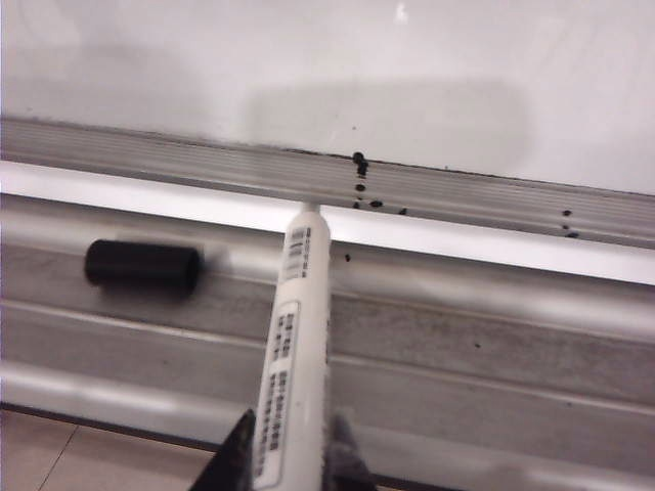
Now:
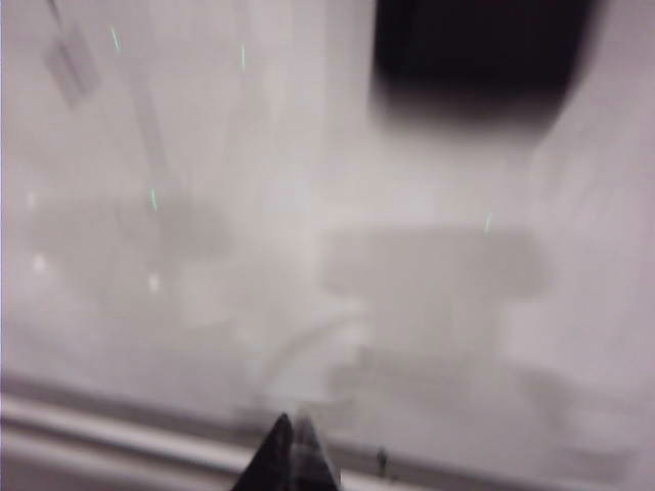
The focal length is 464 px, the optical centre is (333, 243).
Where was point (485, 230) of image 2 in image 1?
out of view
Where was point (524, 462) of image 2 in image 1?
[596, 155]
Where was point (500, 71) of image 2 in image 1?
out of view
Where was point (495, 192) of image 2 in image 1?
out of view
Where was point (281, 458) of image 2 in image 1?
on the gripper
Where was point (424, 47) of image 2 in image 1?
out of view
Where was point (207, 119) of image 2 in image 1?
out of view
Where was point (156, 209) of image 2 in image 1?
out of view
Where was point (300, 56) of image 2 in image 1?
out of view
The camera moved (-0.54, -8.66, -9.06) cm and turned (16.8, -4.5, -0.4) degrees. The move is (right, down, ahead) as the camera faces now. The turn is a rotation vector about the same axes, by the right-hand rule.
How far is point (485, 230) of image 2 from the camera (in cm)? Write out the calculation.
Same point in image 1: out of view, so can't triangulate
Estimated depth ≈ 16.2 cm
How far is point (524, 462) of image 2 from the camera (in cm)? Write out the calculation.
Same point in image 1: (596, 155)
Lens distortion: small
With the camera's turn undone = (596, 155) rotated by (-16.8, 4.5, 0.4) degrees = (643, 293)
Shift in y = 293 - 462 = -169 px
Pixels from centre = 293 - 243 = 50 px
Depth = (focal length · move down - pixels from centre · move ahead) / shift = (464 · (-8.66) - 50 · (-9.06)) / (-169) = (-4018.24 - (-453)) / (-169) = -3565.24 / (-169) = 21.1 cm
